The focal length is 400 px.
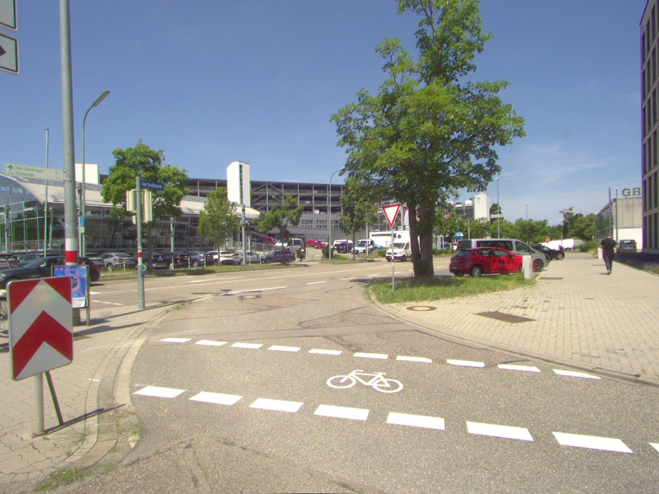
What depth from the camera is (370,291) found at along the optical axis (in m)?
14.4

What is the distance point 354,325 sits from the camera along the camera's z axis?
8.56 m

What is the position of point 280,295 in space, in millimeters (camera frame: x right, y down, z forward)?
(-1702, 1611, 13773)

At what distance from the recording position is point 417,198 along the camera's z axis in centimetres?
1489

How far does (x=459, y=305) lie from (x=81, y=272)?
9.15 metres

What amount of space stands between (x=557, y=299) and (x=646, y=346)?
203 inches

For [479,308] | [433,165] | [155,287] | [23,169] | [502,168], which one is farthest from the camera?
[155,287]

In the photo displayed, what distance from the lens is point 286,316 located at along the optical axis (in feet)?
31.5

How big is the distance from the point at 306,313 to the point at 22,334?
5923 mm

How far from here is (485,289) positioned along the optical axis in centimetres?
1369

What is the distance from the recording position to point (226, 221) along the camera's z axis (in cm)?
3422

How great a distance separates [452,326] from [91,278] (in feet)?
25.6

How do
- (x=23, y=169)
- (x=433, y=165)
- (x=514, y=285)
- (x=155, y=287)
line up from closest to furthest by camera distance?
(x=23, y=169) → (x=433, y=165) → (x=514, y=285) → (x=155, y=287)

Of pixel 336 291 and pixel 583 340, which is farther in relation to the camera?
pixel 336 291

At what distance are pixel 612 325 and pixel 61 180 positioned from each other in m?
11.5

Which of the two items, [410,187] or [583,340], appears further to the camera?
[410,187]

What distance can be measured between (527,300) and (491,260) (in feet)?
28.2

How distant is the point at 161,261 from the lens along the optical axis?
1295 inches

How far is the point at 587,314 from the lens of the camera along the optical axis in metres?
9.15

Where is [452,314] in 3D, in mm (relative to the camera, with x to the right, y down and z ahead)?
(2928, 1556, 9851)

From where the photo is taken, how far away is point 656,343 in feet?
22.3

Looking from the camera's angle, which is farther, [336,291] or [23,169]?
[336,291]

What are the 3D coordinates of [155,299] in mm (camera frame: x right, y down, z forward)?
(-5688, 1654, 12879)
